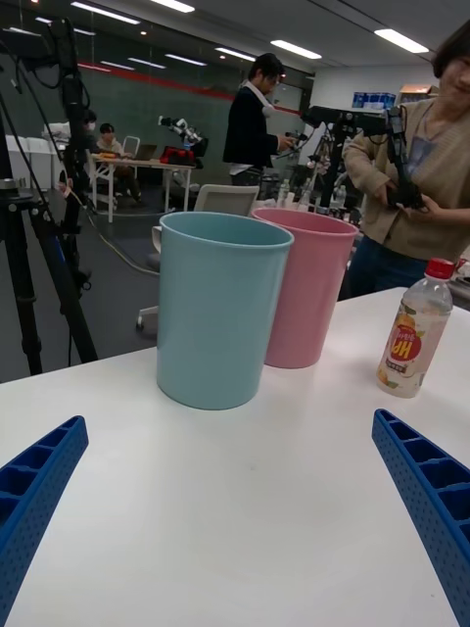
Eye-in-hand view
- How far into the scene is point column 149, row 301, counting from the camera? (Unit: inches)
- 107.6 in
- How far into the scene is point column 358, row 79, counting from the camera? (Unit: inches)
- 220.4 in
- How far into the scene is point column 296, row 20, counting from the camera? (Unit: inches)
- 182.3 in
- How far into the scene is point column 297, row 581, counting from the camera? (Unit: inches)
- 11.8 in
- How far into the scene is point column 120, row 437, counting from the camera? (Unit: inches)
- 16.0 in
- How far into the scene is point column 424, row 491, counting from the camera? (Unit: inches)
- 4.4 in
